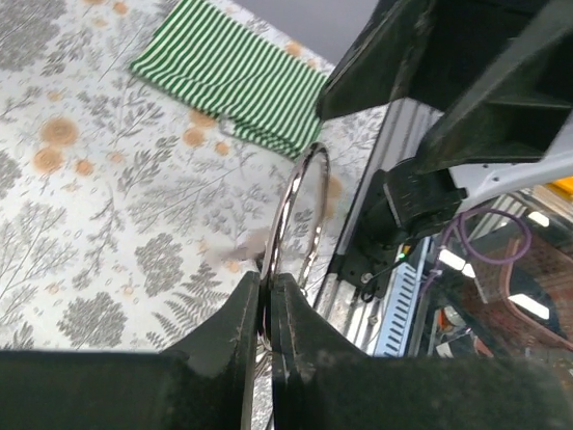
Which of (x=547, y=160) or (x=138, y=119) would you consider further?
(x=138, y=119)

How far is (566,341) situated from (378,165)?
1.340ft

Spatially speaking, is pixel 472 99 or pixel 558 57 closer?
pixel 472 99

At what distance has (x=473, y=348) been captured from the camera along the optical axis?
0.567 meters

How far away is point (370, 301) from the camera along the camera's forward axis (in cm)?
52.1

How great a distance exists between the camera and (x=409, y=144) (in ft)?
2.261

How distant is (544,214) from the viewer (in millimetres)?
756

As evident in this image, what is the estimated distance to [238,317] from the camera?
0.312 ft

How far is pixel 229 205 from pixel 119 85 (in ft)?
0.708

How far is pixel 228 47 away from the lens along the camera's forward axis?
0.610 m

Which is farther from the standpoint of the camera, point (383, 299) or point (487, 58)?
point (383, 299)

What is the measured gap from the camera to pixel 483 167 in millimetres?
451

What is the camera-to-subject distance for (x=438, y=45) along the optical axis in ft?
0.651

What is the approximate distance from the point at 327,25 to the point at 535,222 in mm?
511

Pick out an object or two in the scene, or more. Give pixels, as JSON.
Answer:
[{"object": "ring", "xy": [297, 197]}]

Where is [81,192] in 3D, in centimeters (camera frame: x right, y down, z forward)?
(-23.1, -2.5, 44.6)

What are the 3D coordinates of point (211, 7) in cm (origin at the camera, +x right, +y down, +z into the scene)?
(-11.7, -32.0, 62.9)

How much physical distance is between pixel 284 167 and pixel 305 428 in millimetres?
533
